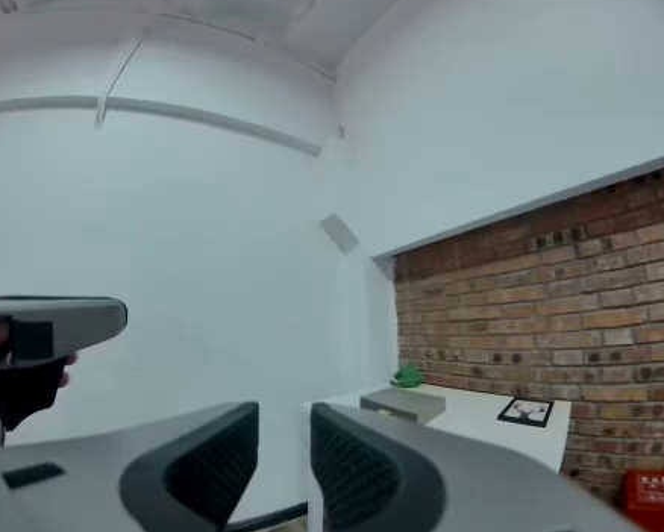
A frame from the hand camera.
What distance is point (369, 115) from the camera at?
Roughly 51.9 in
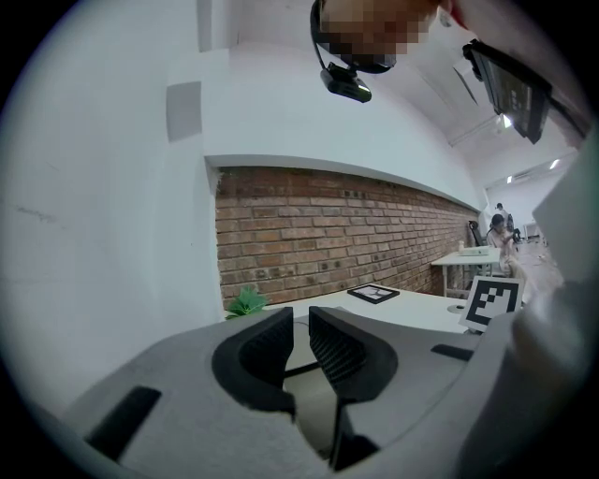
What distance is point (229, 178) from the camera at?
Roughly 25.0 in
